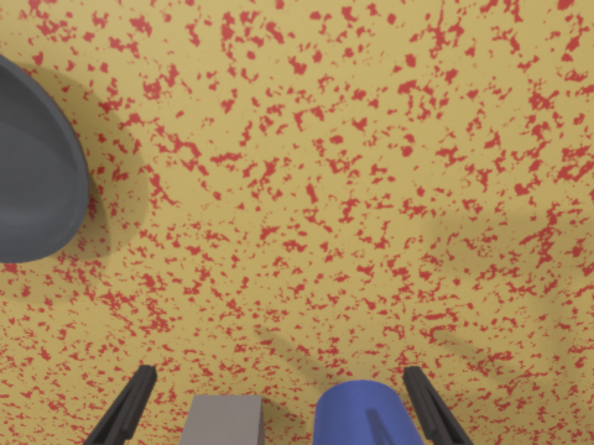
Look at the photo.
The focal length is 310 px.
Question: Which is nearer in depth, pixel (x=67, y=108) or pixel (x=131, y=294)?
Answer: That would be pixel (x=67, y=108).

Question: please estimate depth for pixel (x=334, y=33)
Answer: Somewhere near 117 mm.

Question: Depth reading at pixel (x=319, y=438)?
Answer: Depth: 173 mm.

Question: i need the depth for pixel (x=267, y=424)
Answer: Depth: 211 mm.

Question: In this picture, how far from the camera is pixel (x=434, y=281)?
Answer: Its depth is about 164 mm.

